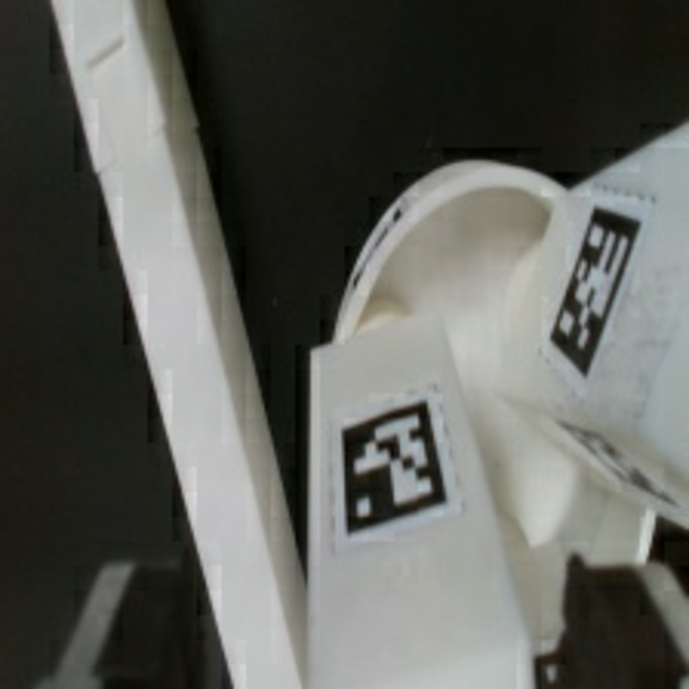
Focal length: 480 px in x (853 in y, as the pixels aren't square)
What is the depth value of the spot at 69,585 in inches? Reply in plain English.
The depth is 7.2 inches.
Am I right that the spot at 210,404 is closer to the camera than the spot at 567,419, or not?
No
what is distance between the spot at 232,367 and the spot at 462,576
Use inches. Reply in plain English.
Around 3.5 inches, point to point.
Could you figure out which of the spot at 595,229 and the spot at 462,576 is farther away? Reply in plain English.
The farther one is the spot at 595,229.
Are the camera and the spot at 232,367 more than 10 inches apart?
No
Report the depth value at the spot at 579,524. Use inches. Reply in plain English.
Somewhere near 6.6 inches.
